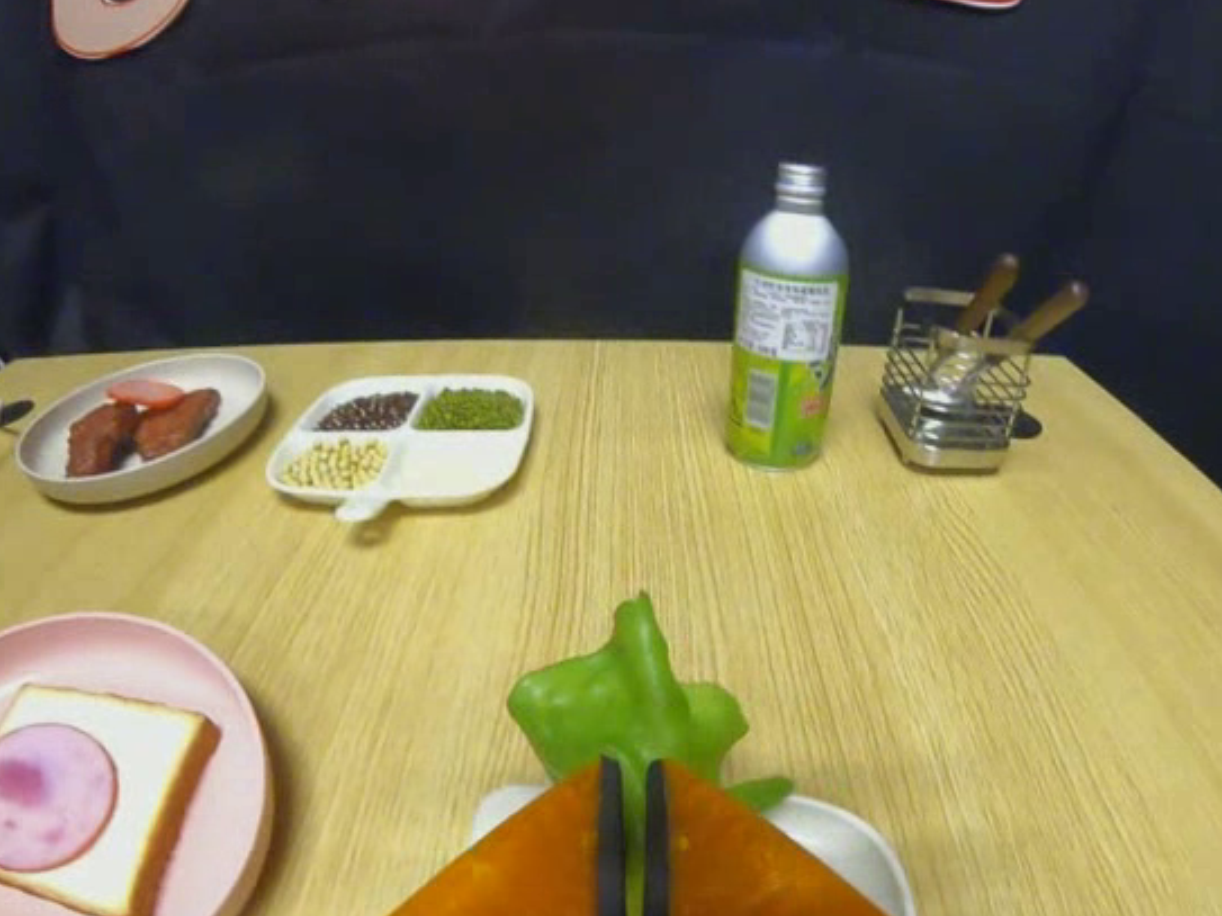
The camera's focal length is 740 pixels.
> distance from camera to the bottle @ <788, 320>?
about 399 mm
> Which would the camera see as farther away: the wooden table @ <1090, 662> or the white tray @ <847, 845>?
the wooden table
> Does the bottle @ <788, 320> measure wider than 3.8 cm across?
yes
